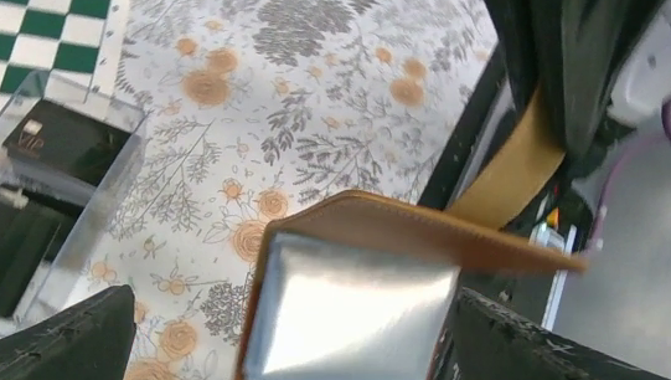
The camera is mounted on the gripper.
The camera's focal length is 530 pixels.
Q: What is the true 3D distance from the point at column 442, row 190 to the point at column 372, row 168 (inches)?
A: 3.0 inches
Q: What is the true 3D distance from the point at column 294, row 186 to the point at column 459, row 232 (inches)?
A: 12.8 inches
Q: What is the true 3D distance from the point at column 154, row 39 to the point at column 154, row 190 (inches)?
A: 7.1 inches
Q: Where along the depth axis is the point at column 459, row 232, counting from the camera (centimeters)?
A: 17.9 centimeters
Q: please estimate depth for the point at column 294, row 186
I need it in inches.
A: 19.5 inches
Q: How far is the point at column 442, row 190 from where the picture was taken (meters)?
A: 0.548 meters
